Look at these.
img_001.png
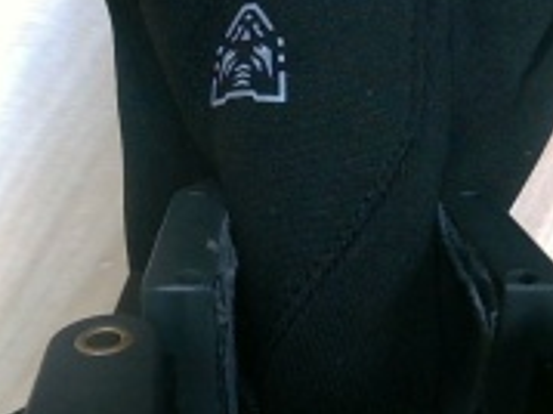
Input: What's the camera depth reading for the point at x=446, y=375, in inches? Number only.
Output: 3.6
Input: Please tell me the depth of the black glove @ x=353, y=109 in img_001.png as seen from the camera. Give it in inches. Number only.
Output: 3.6
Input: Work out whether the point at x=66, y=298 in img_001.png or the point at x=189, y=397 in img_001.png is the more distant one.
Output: point at x=66, y=298 in img_001.png
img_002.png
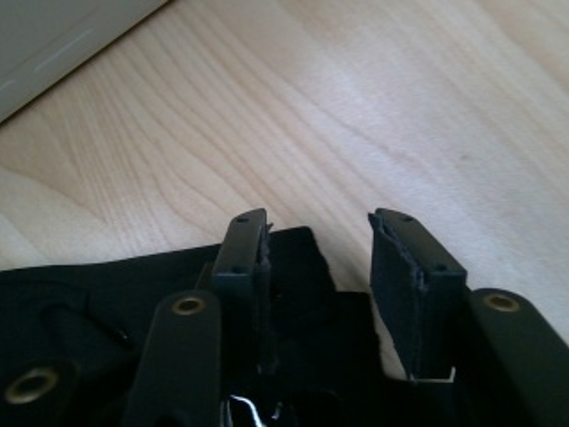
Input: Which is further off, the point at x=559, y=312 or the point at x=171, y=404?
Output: point at x=559, y=312
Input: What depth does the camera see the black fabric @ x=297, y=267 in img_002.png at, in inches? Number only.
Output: 4.0
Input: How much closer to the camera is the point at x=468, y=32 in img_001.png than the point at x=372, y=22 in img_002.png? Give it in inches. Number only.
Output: 1.4
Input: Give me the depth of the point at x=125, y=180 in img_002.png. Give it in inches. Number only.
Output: 5.3
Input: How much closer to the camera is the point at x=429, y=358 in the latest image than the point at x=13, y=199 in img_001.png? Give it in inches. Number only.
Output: 4.1
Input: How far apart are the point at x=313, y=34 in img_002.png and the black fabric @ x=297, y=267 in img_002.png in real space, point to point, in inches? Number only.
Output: 3.4
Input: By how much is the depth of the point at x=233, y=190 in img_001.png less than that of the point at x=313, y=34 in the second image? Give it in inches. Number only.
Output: 1.7
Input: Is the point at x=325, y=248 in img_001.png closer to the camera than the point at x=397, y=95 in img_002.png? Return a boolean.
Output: true
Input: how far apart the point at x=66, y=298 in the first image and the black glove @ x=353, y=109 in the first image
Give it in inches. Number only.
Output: 4.4
